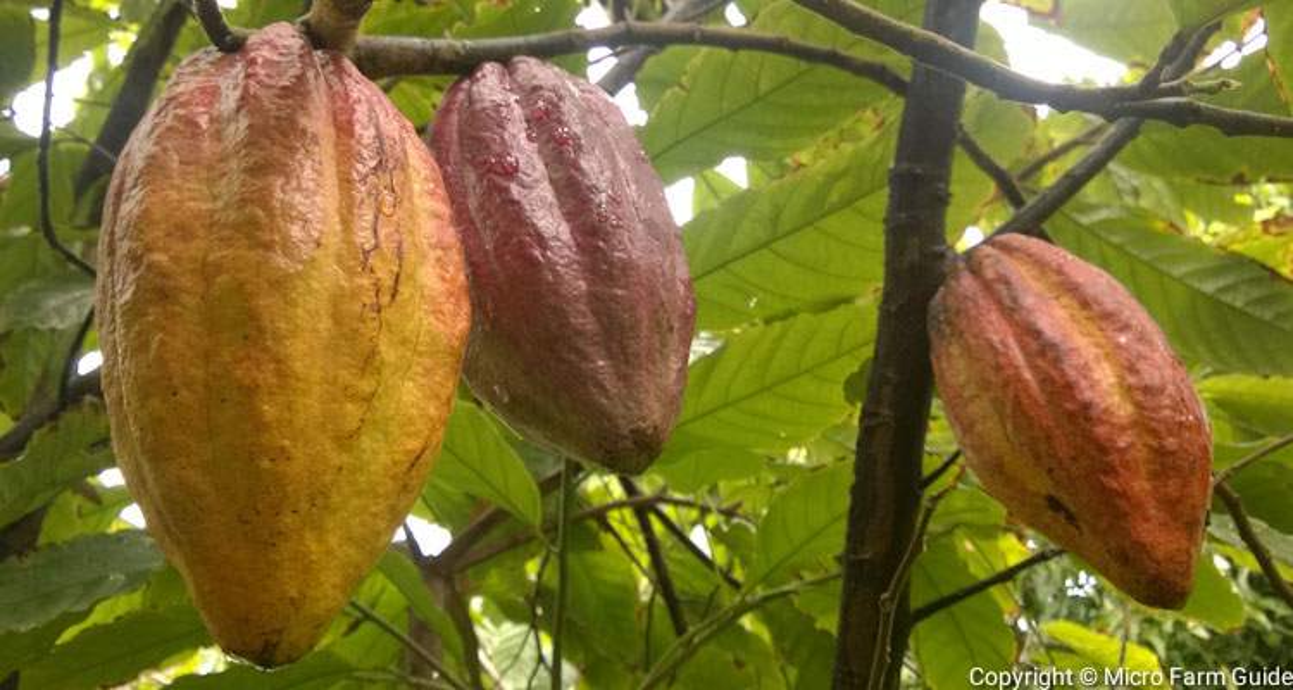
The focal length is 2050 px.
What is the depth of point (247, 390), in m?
0.626
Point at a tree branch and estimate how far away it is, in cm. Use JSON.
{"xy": [578, 42], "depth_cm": 86.6}
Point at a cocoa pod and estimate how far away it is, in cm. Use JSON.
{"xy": [278, 330], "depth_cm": 63.4}
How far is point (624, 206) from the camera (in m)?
0.747
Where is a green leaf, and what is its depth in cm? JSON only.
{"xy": [774, 383], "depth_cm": 117.5}
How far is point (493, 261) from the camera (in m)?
0.728
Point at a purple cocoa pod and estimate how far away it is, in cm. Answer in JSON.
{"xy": [566, 264], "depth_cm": 72.3}
